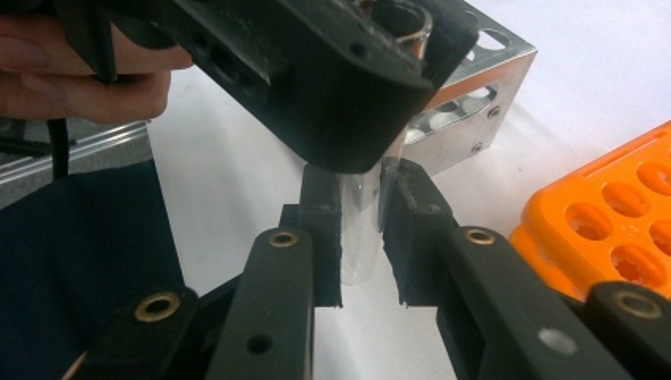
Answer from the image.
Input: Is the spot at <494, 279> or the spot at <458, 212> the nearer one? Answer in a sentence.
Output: Of the two, the spot at <494, 279> and the spot at <458, 212>, the one nearest the camera is the spot at <494, 279>.
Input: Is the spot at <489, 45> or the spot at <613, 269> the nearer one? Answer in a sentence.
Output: Of the two, the spot at <489, 45> and the spot at <613, 269>, the one nearest the camera is the spot at <613, 269>.
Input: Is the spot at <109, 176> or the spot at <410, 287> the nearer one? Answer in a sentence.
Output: Of the two, the spot at <109, 176> and the spot at <410, 287>, the one nearest the camera is the spot at <410, 287>.
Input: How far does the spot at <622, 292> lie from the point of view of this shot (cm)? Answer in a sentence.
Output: Looking through the camera, the spot at <622, 292> is about 6cm away.
